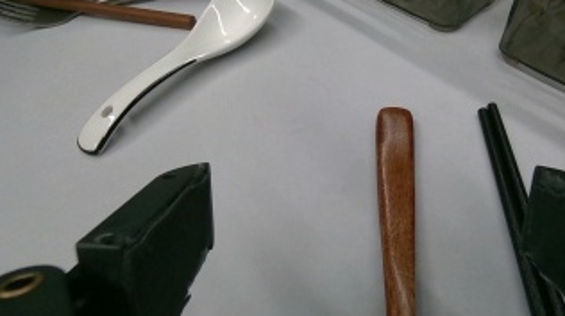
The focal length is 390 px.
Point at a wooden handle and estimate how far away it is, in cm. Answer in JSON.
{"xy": [397, 199], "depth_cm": 14.3}
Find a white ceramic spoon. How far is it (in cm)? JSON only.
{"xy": [192, 38], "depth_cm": 21.1}
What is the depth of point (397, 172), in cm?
15.1
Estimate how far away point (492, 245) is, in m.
0.135
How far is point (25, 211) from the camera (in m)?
0.162
